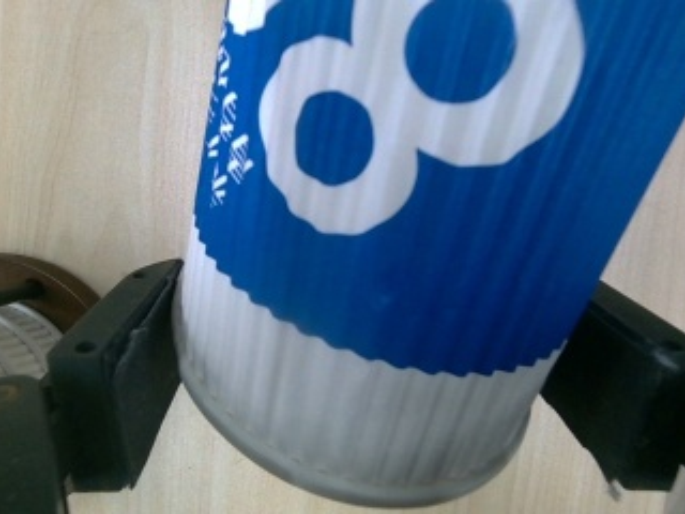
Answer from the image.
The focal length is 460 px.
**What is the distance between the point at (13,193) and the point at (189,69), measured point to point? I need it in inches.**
3.5 in

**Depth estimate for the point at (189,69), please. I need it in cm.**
18.0 cm

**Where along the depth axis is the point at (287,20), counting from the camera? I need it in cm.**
4.4 cm

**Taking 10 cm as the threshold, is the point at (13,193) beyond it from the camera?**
Yes

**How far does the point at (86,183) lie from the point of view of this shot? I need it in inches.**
7.1 in

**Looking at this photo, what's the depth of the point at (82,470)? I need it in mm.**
64 mm

